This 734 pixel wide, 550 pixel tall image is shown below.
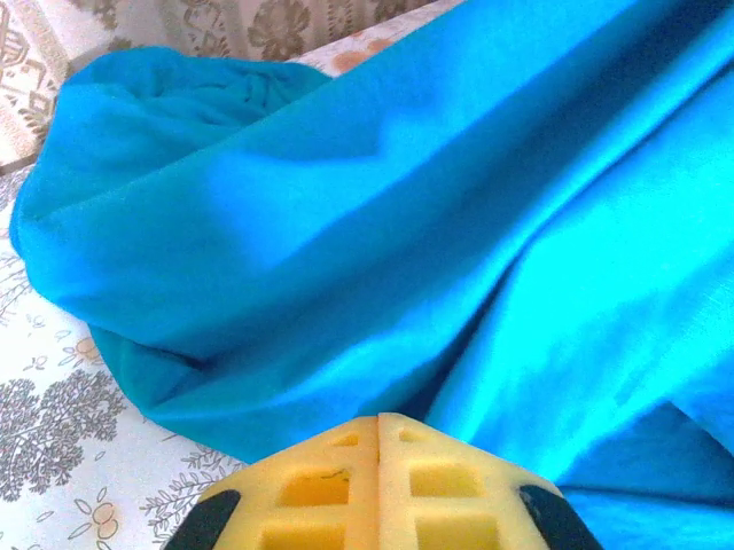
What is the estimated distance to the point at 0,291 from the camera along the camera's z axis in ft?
0.924

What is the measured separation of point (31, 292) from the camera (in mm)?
282

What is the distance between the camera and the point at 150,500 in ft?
0.732

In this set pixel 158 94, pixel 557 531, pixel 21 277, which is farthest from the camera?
pixel 158 94

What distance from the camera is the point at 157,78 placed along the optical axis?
342 millimetres

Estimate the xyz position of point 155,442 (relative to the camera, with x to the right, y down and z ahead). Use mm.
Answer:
(-116, 90, 238)

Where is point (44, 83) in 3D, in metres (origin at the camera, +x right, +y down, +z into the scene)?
(-0.239, -0.141, 0.324)

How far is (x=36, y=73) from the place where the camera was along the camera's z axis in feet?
1.040

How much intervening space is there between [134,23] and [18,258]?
193mm

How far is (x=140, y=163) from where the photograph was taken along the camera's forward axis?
0.959 ft

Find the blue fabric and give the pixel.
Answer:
(459, 206)

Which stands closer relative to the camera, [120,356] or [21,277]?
[120,356]

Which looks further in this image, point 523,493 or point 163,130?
point 163,130

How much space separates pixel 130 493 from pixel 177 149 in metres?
0.213

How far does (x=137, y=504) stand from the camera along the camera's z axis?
22.2 centimetres

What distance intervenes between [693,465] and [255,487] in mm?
270

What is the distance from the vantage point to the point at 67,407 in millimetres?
245

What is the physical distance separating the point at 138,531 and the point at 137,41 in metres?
0.341
